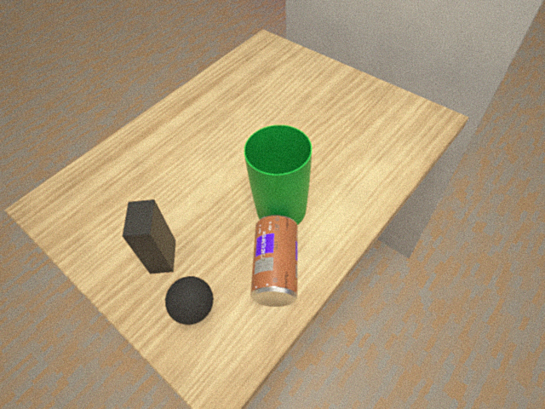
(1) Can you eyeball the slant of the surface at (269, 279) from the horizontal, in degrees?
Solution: 9°
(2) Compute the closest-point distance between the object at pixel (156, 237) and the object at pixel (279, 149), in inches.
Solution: 5.4 inches
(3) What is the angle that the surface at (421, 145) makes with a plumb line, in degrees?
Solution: 90°
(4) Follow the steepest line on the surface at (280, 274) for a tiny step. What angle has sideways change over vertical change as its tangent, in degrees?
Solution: 72°
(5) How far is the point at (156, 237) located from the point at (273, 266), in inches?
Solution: 6.6 inches
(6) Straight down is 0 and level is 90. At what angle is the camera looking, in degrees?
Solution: 35°
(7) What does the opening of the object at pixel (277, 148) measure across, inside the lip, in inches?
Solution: 3.6 inches
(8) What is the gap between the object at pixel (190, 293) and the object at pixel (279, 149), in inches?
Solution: 5.4 inches
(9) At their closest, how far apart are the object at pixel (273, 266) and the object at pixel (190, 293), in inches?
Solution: 2.1 inches
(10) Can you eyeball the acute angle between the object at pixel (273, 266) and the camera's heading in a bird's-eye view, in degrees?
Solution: 6°
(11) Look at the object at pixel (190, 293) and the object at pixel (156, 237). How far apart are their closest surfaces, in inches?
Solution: 1.5 inches
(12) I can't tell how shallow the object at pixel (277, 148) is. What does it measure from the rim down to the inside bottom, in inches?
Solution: 5.8 inches
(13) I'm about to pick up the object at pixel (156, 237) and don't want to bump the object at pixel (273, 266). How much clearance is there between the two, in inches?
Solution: 5.0 inches
